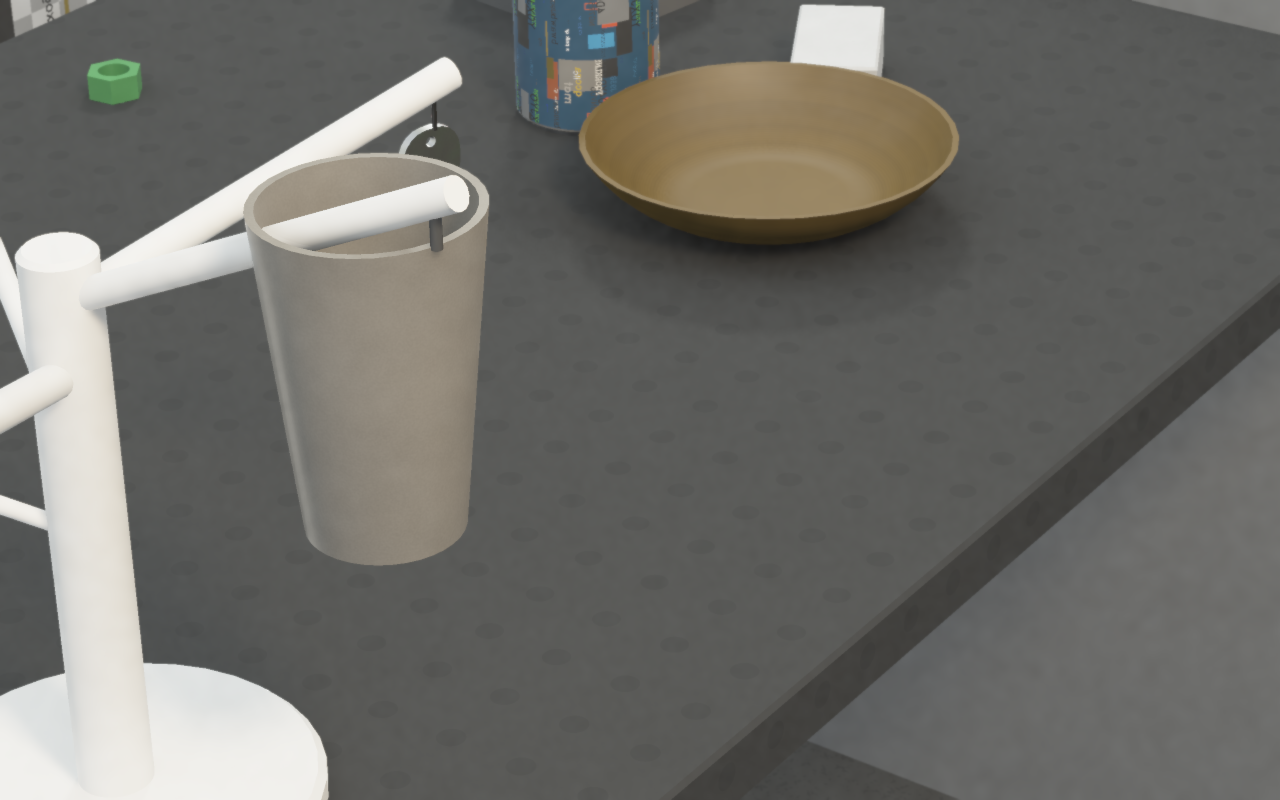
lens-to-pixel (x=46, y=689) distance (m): 1.20
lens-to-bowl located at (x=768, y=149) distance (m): 1.63
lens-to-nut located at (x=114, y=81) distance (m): 1.70
